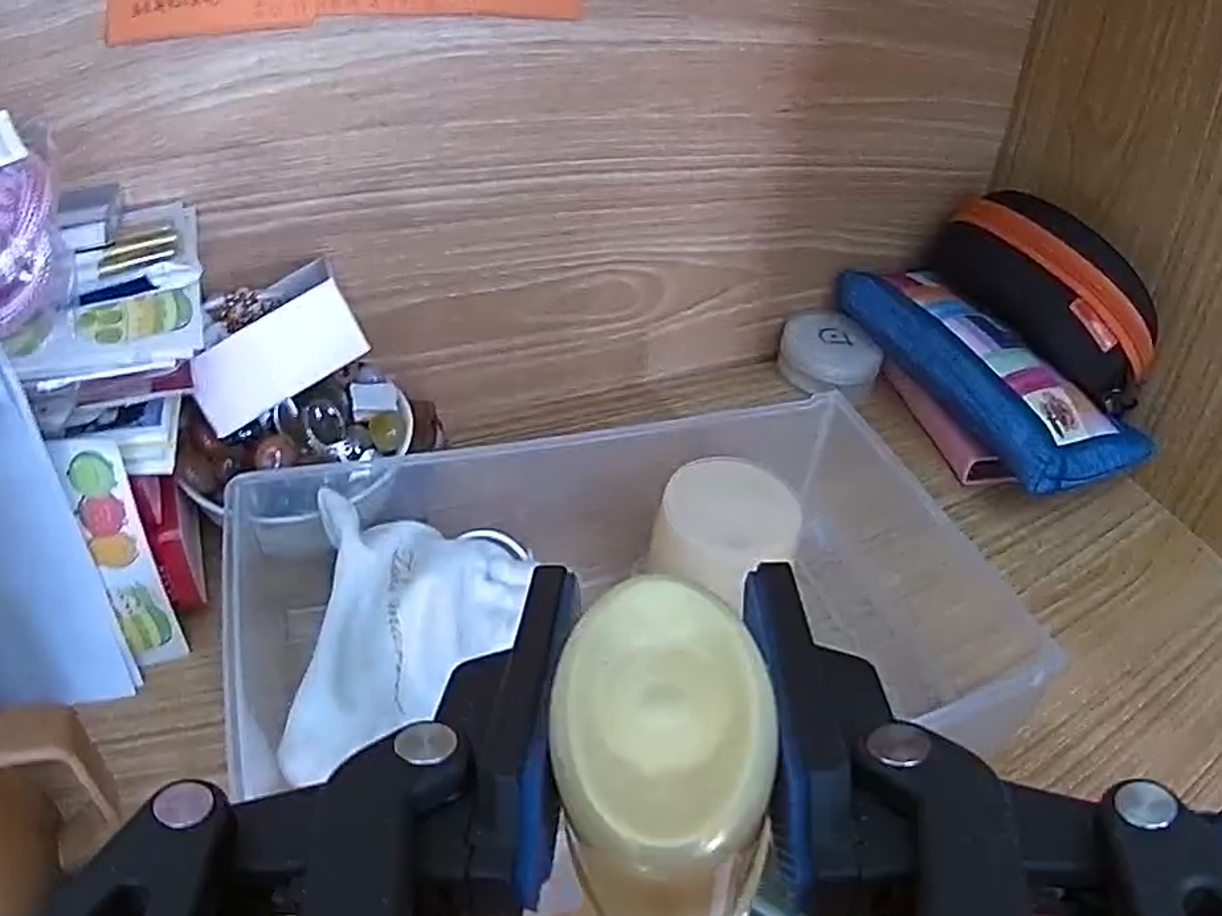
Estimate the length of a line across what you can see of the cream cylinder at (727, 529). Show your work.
Physical size ≈ 5.1 cm
Edge pixels: (662, 496), (787, 560)
Size in the image = sqrt((787 - 662)^2 + (560 - 496)^2) = 140 px
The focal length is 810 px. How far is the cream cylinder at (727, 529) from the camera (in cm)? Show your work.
Distance = focal length * physical size / size in the image = 810 * 5.1 / 140 = 29.5 cm
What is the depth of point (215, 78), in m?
0.277
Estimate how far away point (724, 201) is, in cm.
44.2
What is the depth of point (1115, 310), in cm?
40.8
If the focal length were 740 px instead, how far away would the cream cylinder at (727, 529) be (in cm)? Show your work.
Distance = focal length * physical size / size in the image = 740 * 5.1 / 140 = 27.0 cm
